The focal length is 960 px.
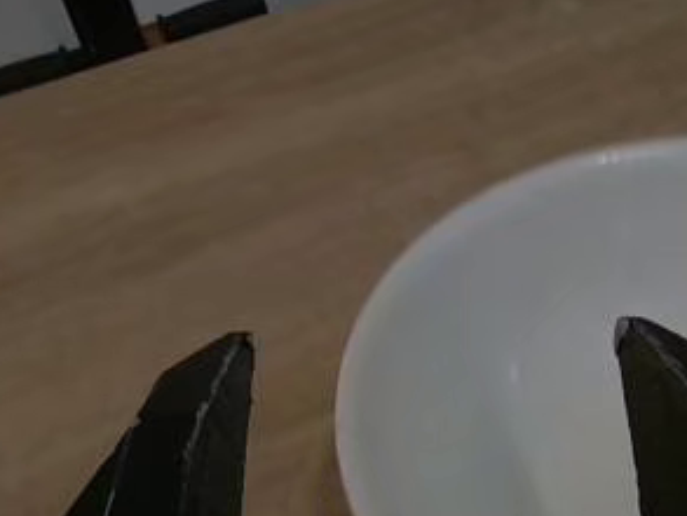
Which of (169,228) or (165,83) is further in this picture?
(165,83)

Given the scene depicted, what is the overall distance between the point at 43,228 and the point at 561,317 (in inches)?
7.54

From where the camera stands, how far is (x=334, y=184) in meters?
0.322

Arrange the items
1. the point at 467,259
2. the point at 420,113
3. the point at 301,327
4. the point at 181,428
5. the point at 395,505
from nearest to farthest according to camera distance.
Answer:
the point at 181,428
the point at 395,505
the point at 467,259
the point at 301,327
the point at 420,113

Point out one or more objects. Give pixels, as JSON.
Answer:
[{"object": "bowl", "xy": [547, 381]}]

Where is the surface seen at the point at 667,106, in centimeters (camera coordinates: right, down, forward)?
(11.2, -5.2, 32.2)

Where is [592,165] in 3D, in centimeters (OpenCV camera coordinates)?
(6.0, -2.3, 22.6)

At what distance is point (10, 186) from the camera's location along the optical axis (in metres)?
0.356

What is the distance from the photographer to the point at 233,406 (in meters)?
0.100

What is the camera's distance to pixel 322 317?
27.3 centimetres

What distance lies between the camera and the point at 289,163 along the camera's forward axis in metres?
0.337

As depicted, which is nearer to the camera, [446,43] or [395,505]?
[395,505]

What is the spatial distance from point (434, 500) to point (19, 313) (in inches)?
6.62

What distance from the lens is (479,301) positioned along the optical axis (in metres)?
0.215

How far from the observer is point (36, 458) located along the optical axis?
25.2 centimetres

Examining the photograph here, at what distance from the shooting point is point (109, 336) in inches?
11.17

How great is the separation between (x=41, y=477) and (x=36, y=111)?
0.199 metres
